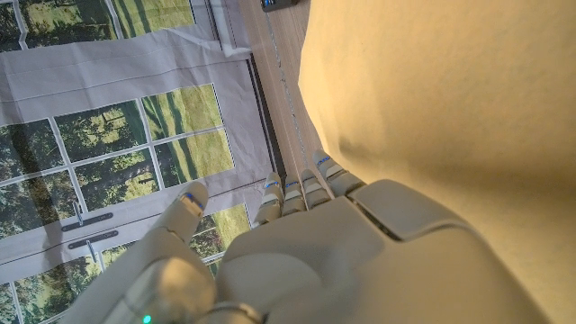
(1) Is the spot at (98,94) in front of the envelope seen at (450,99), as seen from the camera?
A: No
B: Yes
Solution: A: No
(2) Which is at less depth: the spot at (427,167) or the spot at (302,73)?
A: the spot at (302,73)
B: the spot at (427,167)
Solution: B: the spot at (427,167)
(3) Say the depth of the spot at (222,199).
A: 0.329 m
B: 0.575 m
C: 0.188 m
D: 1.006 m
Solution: B: 0.575 m
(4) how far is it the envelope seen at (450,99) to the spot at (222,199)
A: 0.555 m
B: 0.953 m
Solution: A: 0.555 m
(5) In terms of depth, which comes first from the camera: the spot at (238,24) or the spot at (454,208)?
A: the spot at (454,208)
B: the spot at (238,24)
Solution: A: the spot at (454,208)
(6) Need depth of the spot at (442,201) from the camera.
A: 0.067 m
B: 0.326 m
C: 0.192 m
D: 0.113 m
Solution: D: 0.113 m
